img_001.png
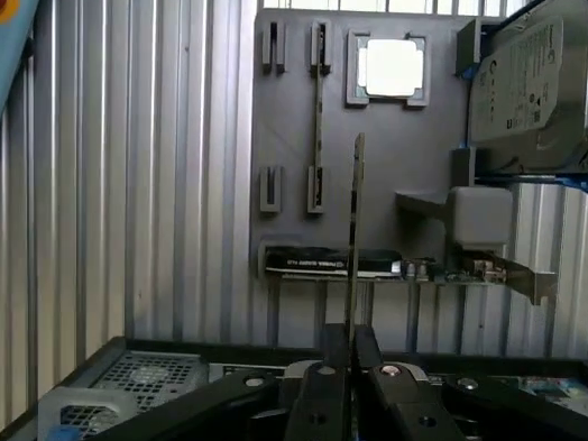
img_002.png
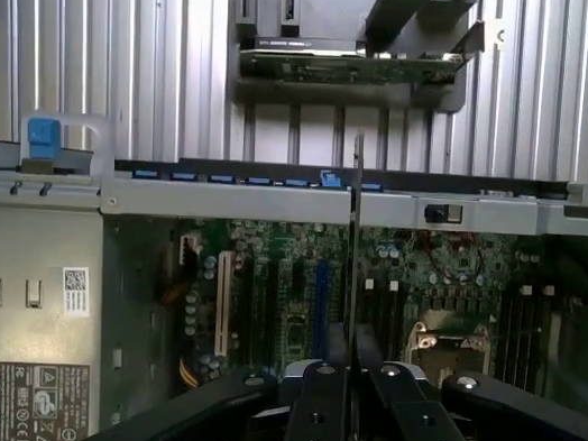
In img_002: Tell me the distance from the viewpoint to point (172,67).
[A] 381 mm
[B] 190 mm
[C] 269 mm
[A]
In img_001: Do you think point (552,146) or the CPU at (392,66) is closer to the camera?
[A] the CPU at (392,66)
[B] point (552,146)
[B]
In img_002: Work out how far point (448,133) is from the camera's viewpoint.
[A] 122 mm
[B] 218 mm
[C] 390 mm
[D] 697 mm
[C]
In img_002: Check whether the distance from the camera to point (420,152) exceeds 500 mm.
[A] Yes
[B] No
[B]
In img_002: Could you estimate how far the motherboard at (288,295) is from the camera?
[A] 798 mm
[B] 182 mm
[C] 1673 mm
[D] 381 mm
[D]
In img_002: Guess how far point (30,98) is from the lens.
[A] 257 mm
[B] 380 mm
[B]
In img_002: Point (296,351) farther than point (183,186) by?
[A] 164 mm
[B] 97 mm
[A]
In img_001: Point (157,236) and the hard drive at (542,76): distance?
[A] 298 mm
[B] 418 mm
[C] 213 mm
[A]
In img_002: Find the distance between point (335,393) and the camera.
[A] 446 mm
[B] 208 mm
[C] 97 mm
[C]
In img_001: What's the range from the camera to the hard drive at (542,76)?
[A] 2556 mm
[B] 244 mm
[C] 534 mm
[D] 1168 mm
[B]
